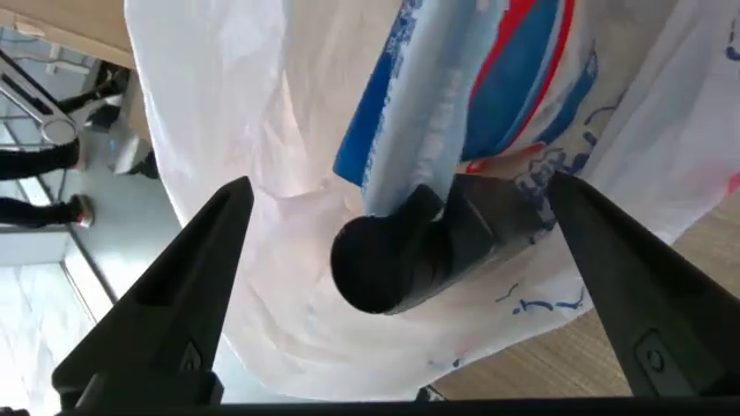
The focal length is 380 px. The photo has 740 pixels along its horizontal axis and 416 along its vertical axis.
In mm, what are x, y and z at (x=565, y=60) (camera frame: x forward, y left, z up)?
(171, -89, 67)

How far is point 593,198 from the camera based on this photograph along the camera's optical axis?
0.317ft

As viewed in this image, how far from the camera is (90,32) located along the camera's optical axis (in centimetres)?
43.0

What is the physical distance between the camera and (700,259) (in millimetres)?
153

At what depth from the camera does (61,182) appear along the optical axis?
7.876 ft

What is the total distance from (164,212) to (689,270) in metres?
1.907

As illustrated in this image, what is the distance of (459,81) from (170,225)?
71.73 inches

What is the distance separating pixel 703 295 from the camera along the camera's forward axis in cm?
6.9

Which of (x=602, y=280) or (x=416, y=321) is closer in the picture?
(x=602, y=280)

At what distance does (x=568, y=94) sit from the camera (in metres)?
0.177

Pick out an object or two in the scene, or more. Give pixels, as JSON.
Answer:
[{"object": "bag", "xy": [283, 254]}, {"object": "packet", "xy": [464, 94]}]

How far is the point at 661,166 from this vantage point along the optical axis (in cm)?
12.7

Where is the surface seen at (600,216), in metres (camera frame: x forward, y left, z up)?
(0.090, -0.055, -0.002)

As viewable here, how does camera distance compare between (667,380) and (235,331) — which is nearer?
(667,380)

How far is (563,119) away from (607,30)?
4.2 cm

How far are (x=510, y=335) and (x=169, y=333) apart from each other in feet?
0.421

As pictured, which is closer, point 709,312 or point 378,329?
point 709,312

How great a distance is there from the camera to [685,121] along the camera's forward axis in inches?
4.86
